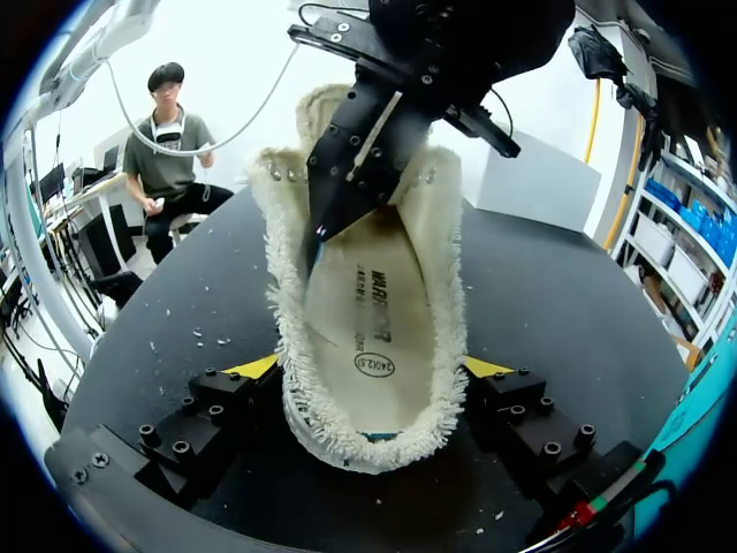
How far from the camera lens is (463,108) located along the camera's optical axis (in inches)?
3.83

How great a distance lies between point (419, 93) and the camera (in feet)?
0.302

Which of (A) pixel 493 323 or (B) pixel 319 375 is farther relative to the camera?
(A) pixel 493 323

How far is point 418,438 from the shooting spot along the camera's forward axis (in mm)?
67

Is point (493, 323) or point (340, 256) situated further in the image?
point (493, 323)

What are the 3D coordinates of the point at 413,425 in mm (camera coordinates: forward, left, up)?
(73, -15, -53)

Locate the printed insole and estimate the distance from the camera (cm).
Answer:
[369,312], 11.1 cm

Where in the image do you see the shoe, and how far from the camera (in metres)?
(443, 242), 0.103 metres

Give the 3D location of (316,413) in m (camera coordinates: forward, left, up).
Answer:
(0.070, 0.018, -0.046)

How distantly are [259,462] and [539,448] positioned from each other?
0.105 m

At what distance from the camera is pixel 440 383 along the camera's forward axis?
0.260 ft

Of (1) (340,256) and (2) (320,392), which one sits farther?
(1) (340,256)

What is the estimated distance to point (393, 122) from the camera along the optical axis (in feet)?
0.328

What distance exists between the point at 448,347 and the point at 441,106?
11.1cm

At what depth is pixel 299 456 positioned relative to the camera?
0.265ft

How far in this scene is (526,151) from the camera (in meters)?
0.284

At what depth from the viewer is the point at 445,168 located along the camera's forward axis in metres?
0.110

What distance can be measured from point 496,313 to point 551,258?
0.169 metres

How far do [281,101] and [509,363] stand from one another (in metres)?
1.568
